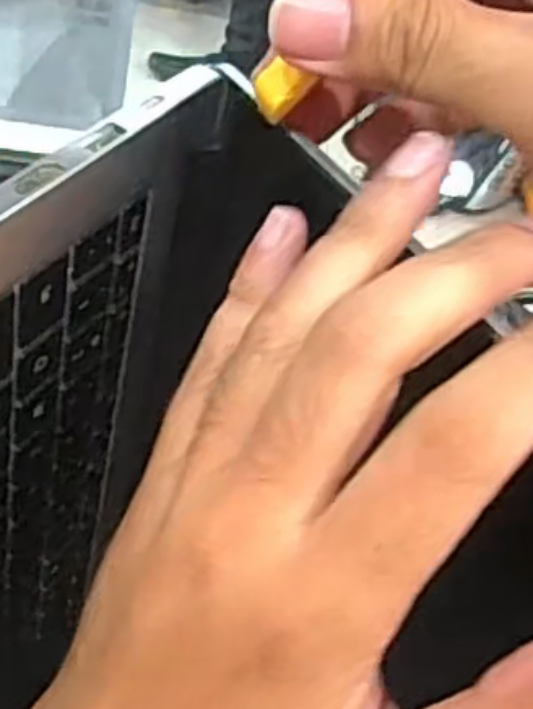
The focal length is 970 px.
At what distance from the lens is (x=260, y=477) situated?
0.617 feet

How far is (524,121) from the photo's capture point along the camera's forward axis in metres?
0.191

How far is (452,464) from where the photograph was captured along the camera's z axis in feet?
0.566

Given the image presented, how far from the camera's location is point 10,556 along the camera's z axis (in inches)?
11.65

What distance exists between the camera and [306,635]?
0.178 metres

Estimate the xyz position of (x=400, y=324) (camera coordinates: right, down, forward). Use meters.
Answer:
(0.024, -0.005, 0.184)

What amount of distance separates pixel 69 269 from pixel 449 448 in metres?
0.103

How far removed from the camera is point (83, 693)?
0.216 metres

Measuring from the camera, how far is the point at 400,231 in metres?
0.202

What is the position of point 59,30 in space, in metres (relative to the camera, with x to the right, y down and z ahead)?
(-0.108, -0.168, 0.494)

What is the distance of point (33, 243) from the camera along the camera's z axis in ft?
0.685

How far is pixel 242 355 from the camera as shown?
7.93 inches

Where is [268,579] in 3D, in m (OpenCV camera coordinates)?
(0.000, 0.043, 0.184)
